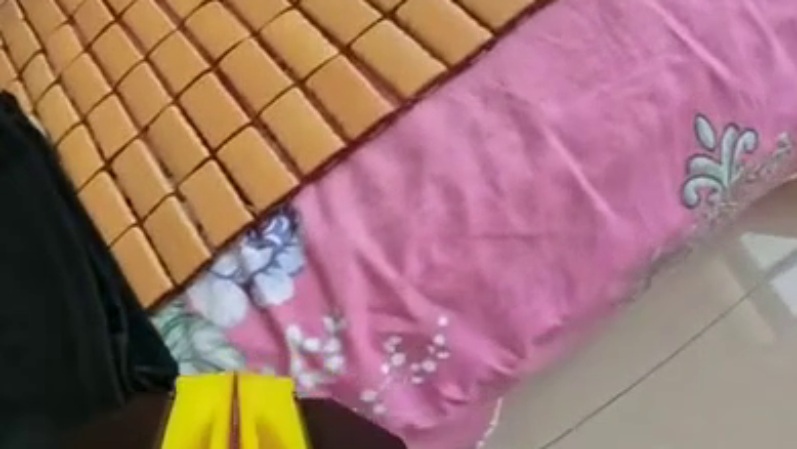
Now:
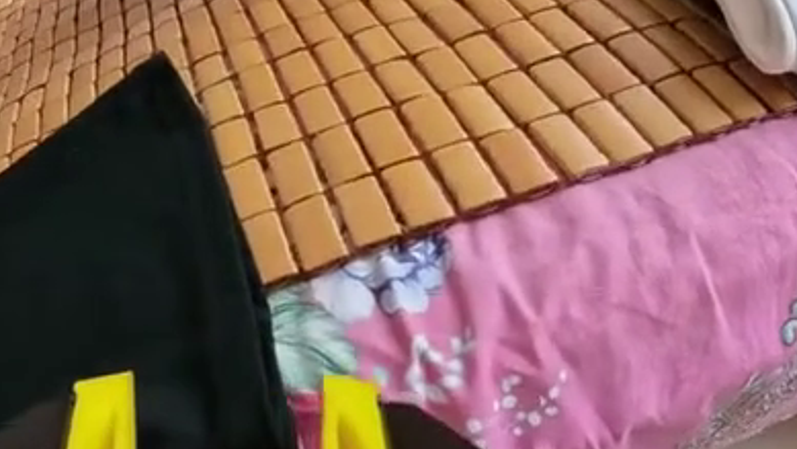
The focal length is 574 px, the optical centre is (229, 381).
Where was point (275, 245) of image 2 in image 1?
[145, 262]
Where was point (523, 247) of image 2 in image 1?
[373, 197]
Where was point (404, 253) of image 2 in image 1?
[261, 238]
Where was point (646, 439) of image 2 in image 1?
[557, 338]
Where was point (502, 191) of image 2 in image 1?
[339, 140]
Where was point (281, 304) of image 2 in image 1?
[168, 322]
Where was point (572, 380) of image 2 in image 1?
[455, 321]
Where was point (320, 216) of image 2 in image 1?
[175, 220]
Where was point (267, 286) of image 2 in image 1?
[149, 308]
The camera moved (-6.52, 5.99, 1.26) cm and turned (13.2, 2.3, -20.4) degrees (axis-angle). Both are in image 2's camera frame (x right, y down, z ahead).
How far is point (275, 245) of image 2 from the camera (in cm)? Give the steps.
Match in image 1: (145, 262)
Lens distortion: small
Without the rotation = (145, 262) rotated by (-13.2, -2.3, 20.4) degrees = (147, 368)
Shift in x = 147 − 275 = -128 px
Pixels from centre = 147 − 229 = -82 px
Depth = (focal length × move right − pixels from centre × move ahead) / shift = (574 × (-6.52) − (-82) × 1.26) / (-128) = (-3742.48 − (-103.32)) / (-128) = -3639.16 / (-128) = 28.4 cm
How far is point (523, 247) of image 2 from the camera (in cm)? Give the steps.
Match in image 1: (373, 197)
Lens distortion: too large to triangulate
Depth by eye ≈ 23.1 cm
